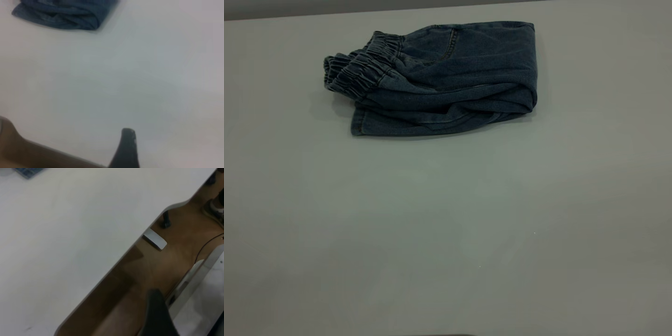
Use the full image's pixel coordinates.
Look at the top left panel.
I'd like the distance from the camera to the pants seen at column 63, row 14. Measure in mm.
535 mm

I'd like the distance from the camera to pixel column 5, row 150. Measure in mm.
371 mm

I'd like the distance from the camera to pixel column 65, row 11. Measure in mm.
531 mm

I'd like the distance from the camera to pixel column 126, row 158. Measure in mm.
92 mm

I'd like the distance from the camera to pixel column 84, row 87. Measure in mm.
443 mm

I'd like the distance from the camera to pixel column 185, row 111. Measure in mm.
419 mm

